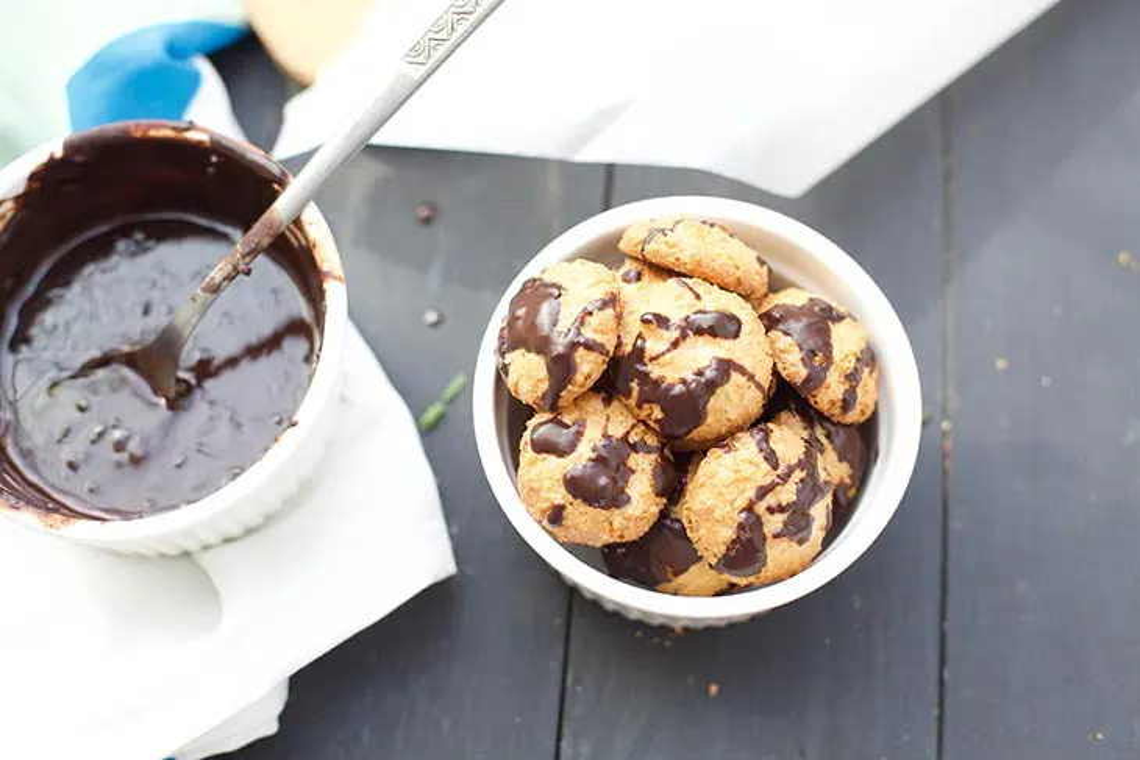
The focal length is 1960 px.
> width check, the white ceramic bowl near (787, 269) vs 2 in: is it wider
yes
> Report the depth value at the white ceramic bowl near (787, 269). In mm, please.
roughly 479 mm
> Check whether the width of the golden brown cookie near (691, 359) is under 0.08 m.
yes
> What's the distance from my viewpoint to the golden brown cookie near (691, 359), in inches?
roughly 17.2 in
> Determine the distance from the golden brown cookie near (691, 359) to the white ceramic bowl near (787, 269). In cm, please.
roughly 5.5 cm
